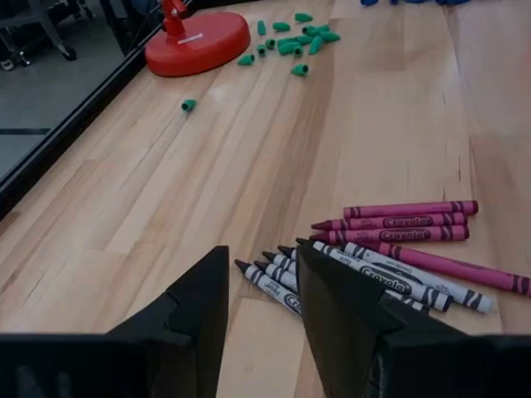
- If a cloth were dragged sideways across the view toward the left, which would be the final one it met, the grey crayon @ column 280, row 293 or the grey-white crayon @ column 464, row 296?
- The grey crayon
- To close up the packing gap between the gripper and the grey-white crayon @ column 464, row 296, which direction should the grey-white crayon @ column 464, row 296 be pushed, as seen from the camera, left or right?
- Left
